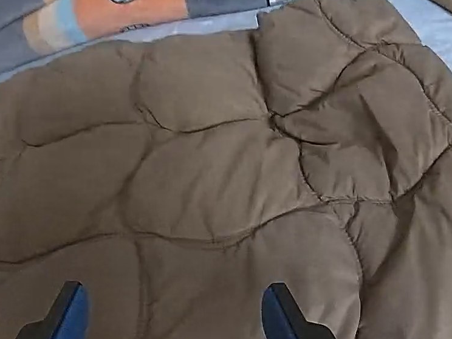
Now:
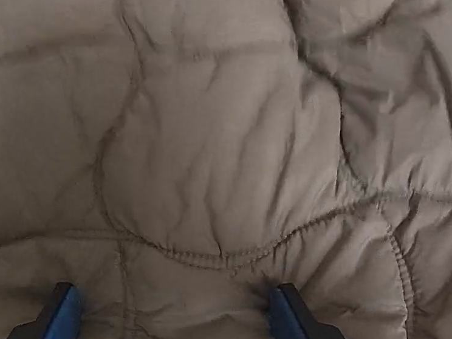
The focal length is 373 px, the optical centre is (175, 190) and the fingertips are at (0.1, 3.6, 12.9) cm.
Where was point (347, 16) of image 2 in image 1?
[304, 87]
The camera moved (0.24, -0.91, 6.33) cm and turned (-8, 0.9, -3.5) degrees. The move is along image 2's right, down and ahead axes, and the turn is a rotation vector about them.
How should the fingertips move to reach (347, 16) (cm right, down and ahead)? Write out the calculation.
Match in image 1: (304, 87)
Lens distortion: too large to triangulate
Estimated depth: about 14.3 cm
Right of the camera: about 7.8 cm
Down from the camera: about -7.9 cm
From the fingertips = (right, down, depth) - fingertips = (7.8, -7.9, 14.3) - (0.1, 3.6, 12.9) = (7.7, -11.5, 1.4) cm
Between the fingers? no
